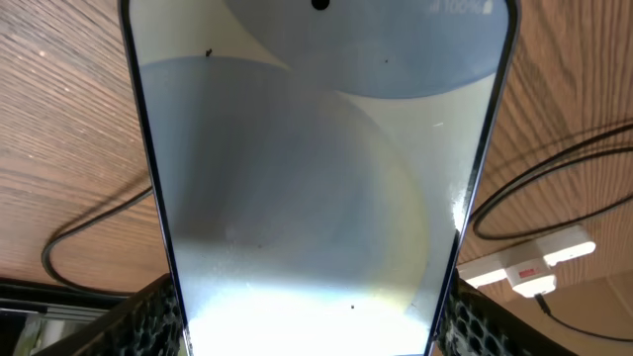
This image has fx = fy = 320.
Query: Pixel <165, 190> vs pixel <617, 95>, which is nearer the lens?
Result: pixel <165, 190>
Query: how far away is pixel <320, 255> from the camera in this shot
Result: 8.2 centimeters
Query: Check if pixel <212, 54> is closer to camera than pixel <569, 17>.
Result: yes
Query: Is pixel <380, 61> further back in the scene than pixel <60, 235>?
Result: no
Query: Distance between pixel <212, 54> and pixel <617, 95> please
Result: 27.1 centimeters
